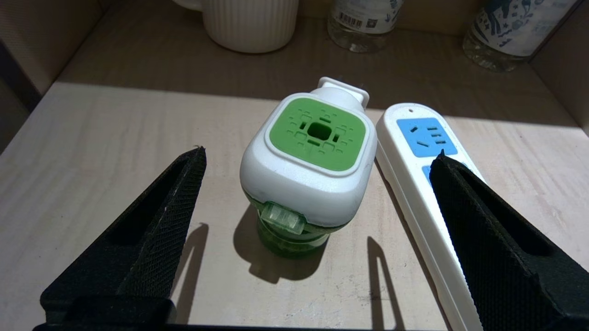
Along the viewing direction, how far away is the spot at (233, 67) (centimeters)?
Maybe 26.3 cm.

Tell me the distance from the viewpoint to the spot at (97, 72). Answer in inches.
Somewhere near 9.3 in.

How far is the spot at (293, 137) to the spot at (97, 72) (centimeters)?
Estimated: 20.8 cm.

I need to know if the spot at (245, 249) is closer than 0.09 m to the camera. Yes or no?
no

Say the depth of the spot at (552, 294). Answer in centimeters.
Looks like 6.5 cm.

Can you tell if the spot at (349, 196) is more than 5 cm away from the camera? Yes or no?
yes

